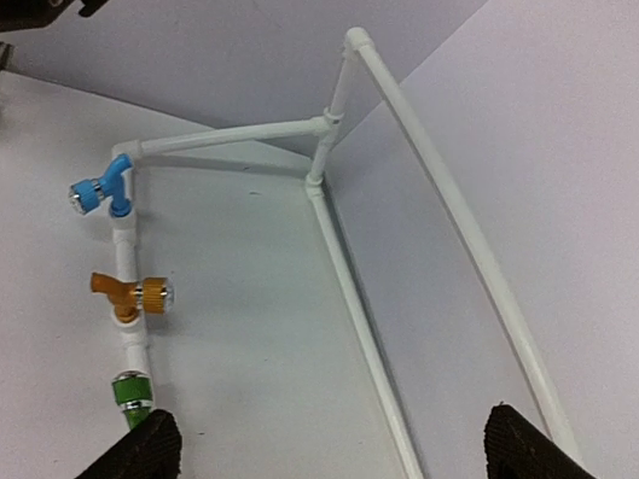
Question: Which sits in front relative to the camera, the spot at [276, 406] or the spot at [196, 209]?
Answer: the spot at [276, 406]

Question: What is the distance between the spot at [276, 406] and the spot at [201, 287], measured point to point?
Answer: roughly 20.6 cm

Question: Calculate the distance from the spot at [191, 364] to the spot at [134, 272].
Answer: roughly 14.6 cm

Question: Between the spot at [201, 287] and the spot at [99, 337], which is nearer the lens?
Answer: the spot at [99, 337]

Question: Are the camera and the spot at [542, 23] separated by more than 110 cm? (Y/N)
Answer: N

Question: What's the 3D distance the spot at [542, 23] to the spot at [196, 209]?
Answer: roughly 71.3 cm

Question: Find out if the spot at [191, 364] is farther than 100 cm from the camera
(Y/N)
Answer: N

